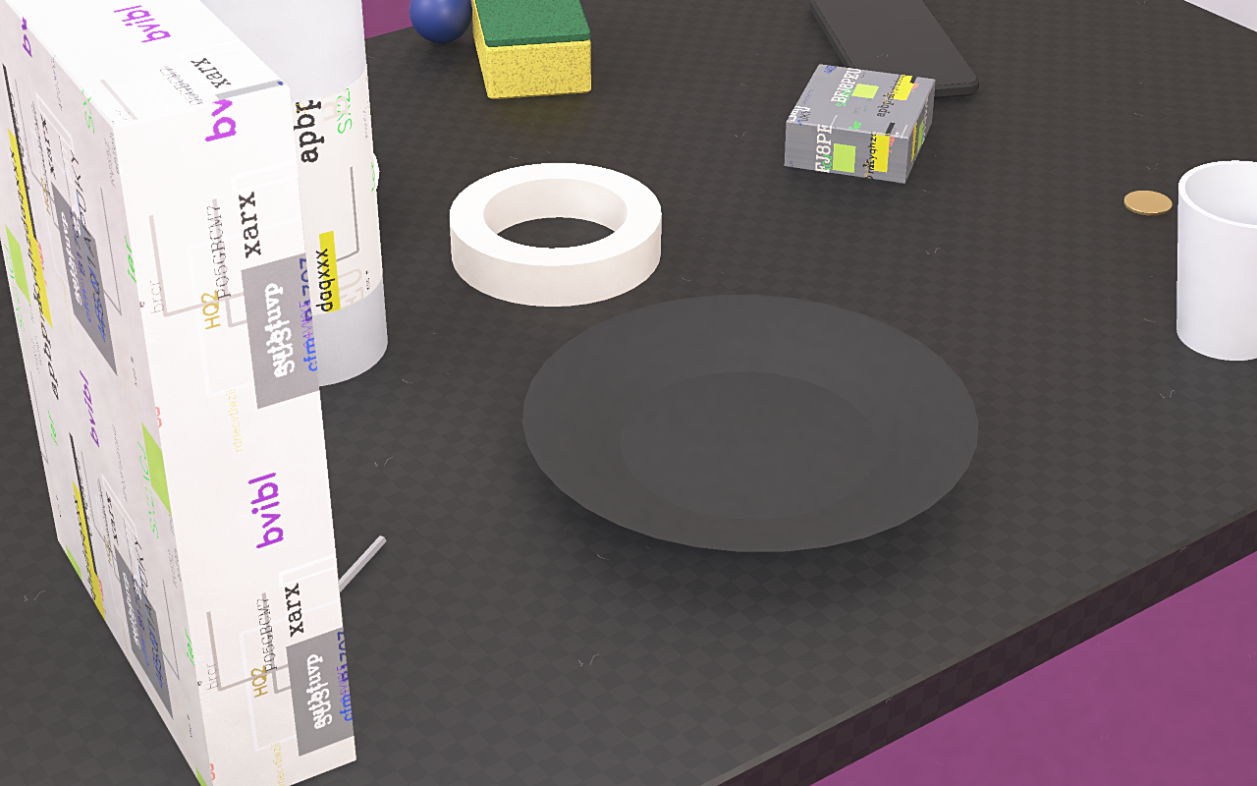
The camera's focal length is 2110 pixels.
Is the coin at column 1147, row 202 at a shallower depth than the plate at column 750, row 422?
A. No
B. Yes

A

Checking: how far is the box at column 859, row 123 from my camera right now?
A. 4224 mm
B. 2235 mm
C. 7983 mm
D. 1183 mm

D

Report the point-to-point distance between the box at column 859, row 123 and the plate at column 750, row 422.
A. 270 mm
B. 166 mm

A

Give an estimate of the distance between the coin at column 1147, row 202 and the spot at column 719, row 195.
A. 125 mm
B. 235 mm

B

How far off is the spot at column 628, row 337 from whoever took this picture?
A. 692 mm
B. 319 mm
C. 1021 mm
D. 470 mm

C

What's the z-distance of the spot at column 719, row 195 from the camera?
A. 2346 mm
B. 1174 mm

B

